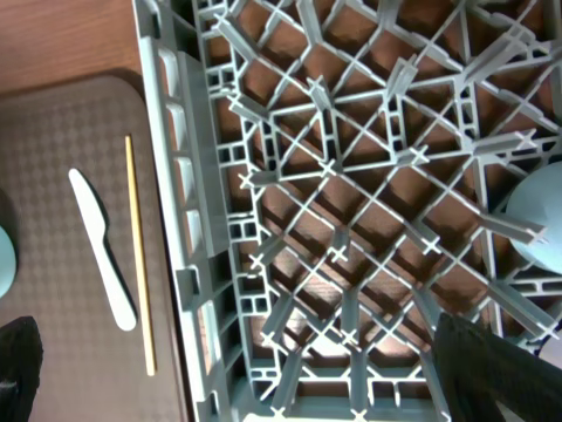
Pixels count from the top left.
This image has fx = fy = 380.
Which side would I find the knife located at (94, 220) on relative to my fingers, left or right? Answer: In this image, the knife located at (94, 220) sits on the gripper's left.
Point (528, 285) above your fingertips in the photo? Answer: Yes.
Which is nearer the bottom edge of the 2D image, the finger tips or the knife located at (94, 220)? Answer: The finger tips are closer to the bottom edge than the knife located at (94, 220).
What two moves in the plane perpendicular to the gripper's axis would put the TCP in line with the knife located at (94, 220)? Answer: The in-plane displacement from the gripper axis to the knife located at (94, 220) amounts to 15 centimetres left and 10 centimetres down.
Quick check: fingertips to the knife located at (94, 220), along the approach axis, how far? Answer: The approach depth from the fingertips to the knife located at (94, 220) is about 27 centimetres.
